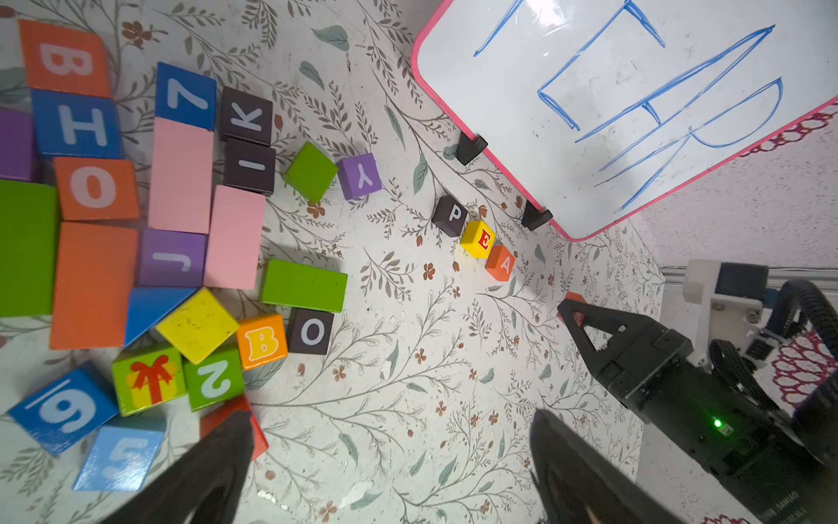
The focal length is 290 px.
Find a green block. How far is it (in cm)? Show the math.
Position in the image: (298, 286)
Opposite edges: (263, 280), (345, 292)
Size in the image = √((345 - 263)² + (292 - 280)²) = 83 px
Real size ≈ 5.9 cm
Depth = focal length × real size / size in the image = 290 × 5.9 / 83 = 20.6 cm
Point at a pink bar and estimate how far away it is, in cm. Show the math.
Position in the image: (181, 157)
Opposite edges: (177, 231), (184, 124)
Size in the image = √((184 - 177)² + (231 - 124)²) = 107 px
Real size ≈ 6.0 cm
Depth = focal length × real size / size in the image = 290 × 6.0 / 107 = 16.3 cm
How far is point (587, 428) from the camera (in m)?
0.492
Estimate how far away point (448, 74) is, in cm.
26.5
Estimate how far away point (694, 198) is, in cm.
54.7
